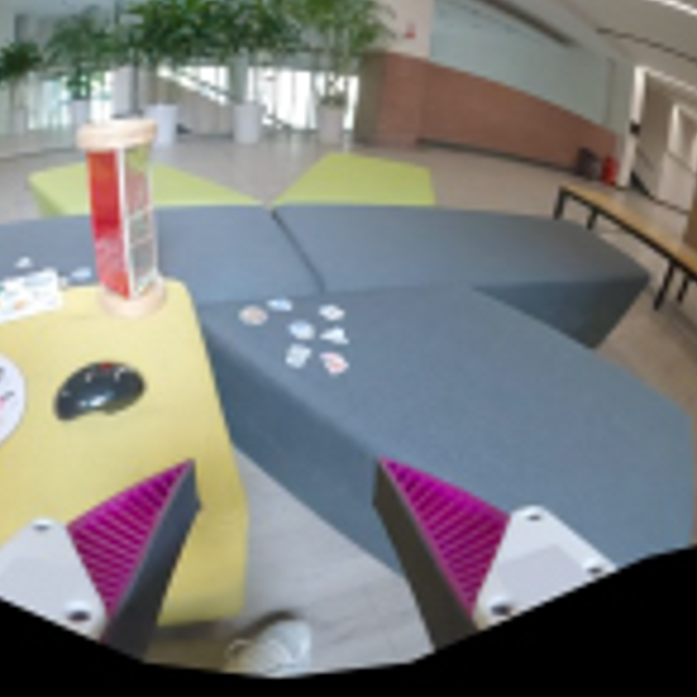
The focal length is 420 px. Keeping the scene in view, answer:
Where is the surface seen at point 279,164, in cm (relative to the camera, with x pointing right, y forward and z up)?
(-51.7, 304.6, 144.8)

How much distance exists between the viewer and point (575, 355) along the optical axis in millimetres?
666

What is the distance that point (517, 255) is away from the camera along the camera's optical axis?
104.0cm

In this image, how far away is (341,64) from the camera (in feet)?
12.393

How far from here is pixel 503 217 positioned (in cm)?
131.8

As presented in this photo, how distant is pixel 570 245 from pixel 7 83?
6.809m

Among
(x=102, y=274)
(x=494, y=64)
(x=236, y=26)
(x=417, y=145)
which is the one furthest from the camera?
(x=494, y=64)

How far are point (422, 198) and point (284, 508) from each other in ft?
3.448

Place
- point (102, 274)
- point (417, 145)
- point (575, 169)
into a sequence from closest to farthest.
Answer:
point (102, 274) < point (417, 145) < point (575, 169)

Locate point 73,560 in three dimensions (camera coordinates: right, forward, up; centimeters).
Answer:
(-6.3, 7.5, -5.5)

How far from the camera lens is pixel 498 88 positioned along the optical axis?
4.780 m

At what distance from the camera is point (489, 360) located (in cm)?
62.3

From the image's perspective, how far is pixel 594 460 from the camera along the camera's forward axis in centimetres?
46.7

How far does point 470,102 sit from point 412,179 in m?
4.400

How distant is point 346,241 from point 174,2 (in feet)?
11.839

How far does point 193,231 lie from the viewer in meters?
0.864

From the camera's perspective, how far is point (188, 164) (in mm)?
2800

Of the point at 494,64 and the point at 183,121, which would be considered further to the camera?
the point at 494,64

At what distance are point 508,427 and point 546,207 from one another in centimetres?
369.6

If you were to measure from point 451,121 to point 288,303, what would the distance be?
5324 millimetres

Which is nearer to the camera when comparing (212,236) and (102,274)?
(102,274)

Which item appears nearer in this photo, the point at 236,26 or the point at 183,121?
the point at 236,26

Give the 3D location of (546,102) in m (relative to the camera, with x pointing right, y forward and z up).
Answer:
(3.320, 5.157, 3.641)
